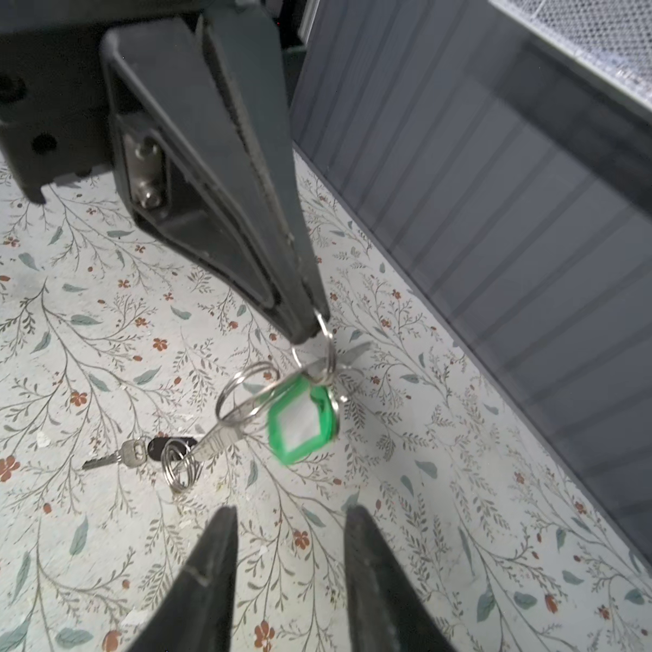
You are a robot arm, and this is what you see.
the silver key at (129,456) separation from fingertips = 297 millimeters
fingertips → the green tag = 29 millimeters
